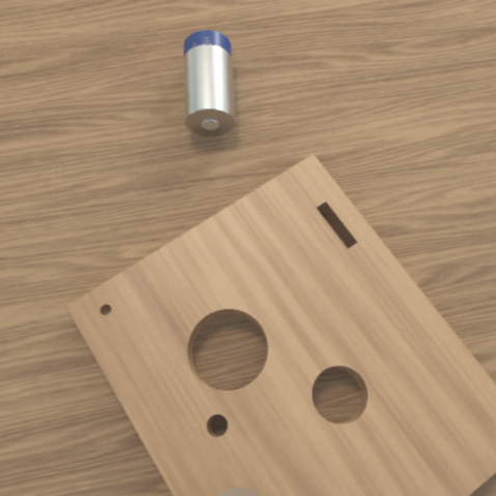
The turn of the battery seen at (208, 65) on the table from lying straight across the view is 87 degrees.
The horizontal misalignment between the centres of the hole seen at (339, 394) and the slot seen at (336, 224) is 9.9 centimetres.
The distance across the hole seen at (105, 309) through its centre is 0.6 centimetres.
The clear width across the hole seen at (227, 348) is 4.5 centimetres.
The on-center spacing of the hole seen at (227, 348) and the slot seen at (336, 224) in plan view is 9.8 centimetres.
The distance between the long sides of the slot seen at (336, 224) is 0.8 centimetres.
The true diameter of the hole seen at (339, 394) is 3.1 centimetres.
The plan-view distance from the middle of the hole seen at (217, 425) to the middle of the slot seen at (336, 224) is 13.4 centimetres.
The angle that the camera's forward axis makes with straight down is 18 degrees.
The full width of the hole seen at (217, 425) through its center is 1.2 centimetres.
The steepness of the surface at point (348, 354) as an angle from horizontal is 0 degrees.
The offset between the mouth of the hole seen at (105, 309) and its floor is 0.7 centimetres.
